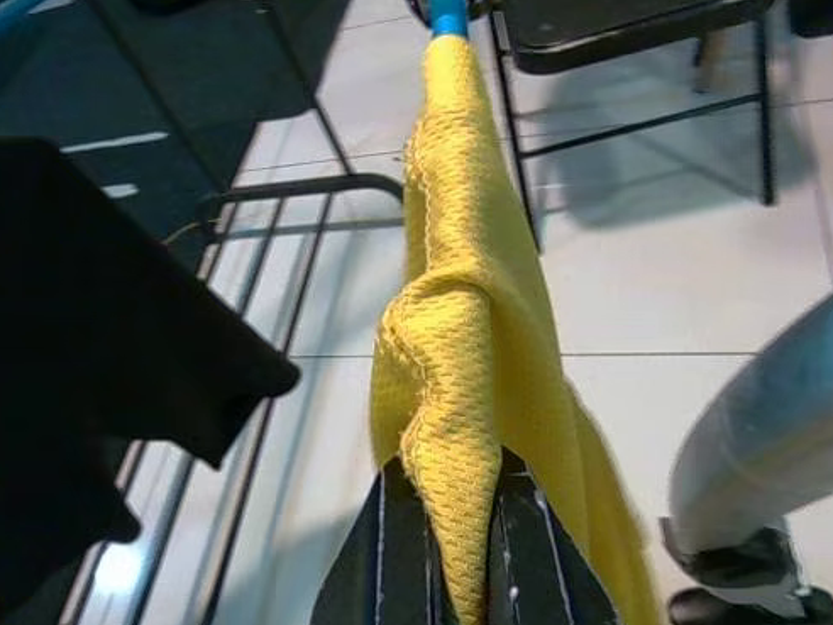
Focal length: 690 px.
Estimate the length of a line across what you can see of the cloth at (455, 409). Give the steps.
Real size: about 3.6 cm
Opposite edges: (372, 427), (568, 385)
Size in the image = sqrt((568 - 372)^2 + (427 - 385)^2) = 200 px
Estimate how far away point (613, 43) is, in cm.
90.1
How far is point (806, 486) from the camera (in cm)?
43.5
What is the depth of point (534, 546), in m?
0.076
